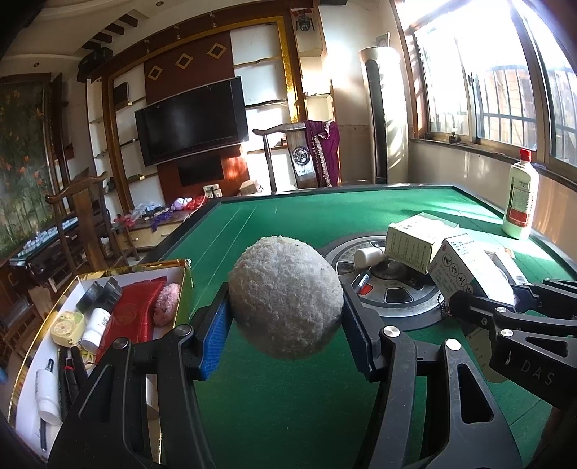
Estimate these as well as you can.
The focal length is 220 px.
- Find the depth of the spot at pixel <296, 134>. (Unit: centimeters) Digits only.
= 112.7
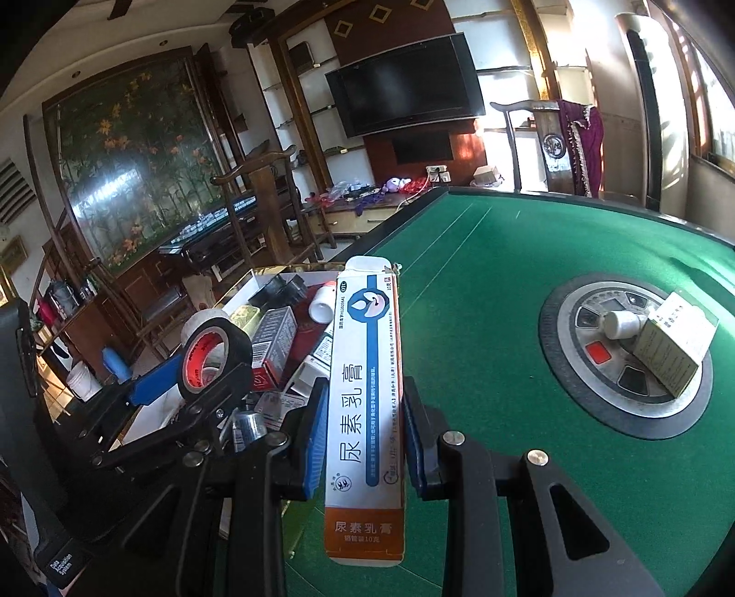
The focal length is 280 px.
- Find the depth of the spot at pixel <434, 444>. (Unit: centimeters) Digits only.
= 7.9
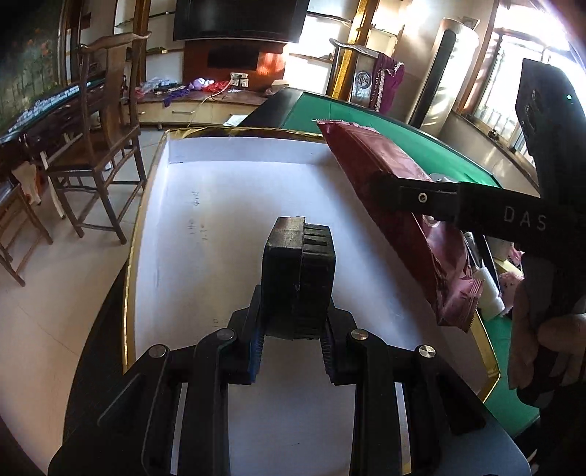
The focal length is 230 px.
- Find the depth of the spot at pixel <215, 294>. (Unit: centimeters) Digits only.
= 15.0
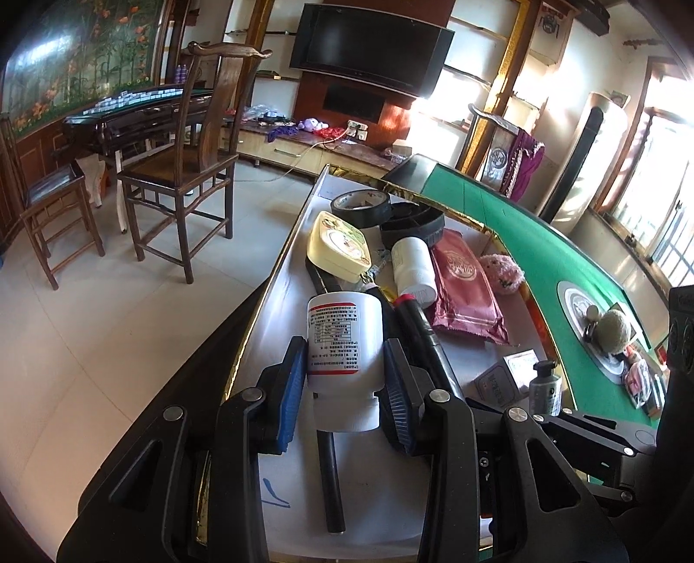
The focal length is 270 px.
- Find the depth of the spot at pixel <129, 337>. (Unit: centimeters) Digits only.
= 79.5
